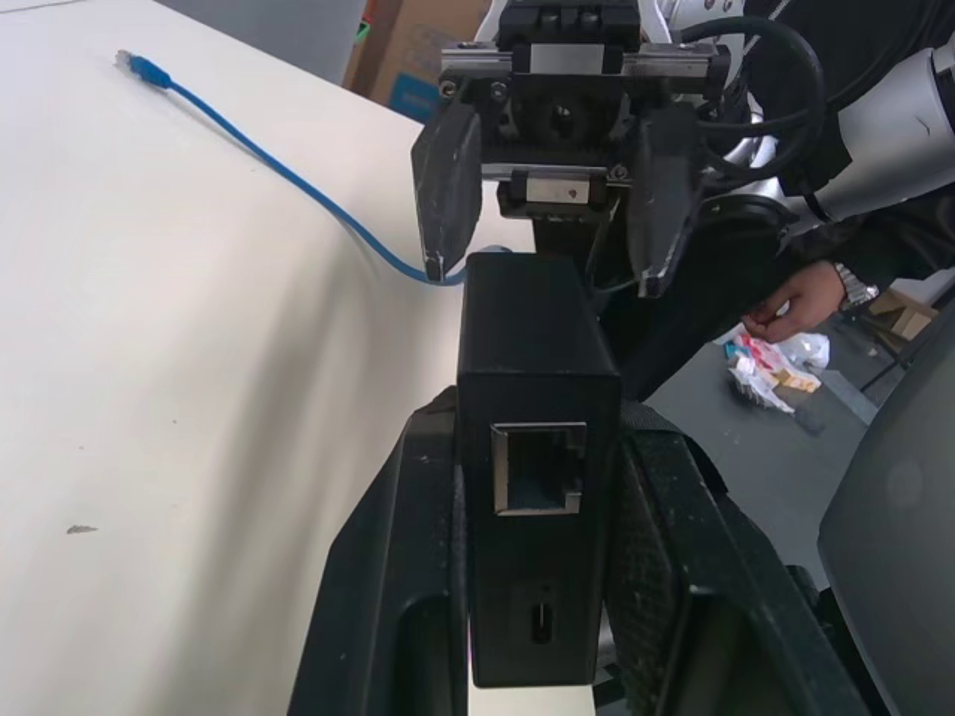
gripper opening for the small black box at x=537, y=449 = 0.019 metres.
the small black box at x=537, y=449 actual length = 0.071 metres.
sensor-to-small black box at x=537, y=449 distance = 0.074 metres.
